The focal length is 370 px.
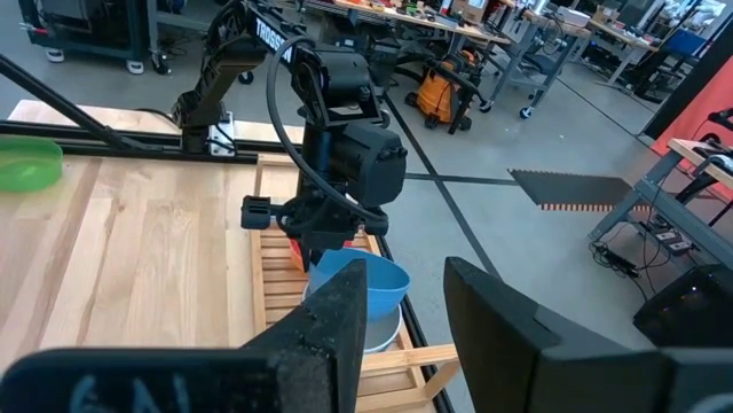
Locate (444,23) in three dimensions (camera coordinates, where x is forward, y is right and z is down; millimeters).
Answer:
(3085, 642, -1548)

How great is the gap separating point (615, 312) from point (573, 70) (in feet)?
16.99

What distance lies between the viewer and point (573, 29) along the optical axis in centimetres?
329.8

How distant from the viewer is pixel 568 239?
8.266ft

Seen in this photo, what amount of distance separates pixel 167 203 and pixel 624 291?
2.58 meters

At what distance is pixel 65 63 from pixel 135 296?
2760mm

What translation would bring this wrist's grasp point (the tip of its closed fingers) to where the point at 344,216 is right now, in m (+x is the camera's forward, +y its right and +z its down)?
(0.304, -0.038, -0.010)

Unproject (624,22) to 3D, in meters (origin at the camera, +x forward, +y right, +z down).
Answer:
(5.832, 4.086, -2.962)

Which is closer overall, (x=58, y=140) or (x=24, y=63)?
(x=58, y=140)

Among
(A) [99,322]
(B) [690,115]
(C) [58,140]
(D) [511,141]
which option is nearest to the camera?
(A) [99,322]

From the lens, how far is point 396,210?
2236 mm

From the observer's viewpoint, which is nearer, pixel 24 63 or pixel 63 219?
pixel 63 219

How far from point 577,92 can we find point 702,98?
1.53m

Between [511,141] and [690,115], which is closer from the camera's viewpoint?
[511,141]

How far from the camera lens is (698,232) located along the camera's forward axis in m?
2.04

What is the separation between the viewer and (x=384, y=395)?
561 millimetres

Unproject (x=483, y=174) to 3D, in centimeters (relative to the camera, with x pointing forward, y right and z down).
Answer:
(282.4, 88.2, -25.6)

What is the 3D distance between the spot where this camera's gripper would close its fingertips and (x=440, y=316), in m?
1.75

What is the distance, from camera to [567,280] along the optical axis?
2.21 meters

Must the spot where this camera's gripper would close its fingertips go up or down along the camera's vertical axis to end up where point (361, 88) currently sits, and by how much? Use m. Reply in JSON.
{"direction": "up", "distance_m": 0.145}

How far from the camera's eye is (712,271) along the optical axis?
183.1cm

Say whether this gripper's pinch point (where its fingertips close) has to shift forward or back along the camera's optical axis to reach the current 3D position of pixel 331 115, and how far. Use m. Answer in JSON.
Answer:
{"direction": "forward", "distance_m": 0.270}

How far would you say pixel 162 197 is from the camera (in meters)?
0.73

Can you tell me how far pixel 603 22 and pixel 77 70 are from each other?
6825mm

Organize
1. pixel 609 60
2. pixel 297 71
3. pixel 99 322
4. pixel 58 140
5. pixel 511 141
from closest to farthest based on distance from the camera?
pixel 297 71 < pixel 99 322 < pixel 58 140 < pixel 511 141 < pixel 609 60

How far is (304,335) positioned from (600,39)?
772.6 cm

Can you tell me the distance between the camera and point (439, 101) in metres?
3.04
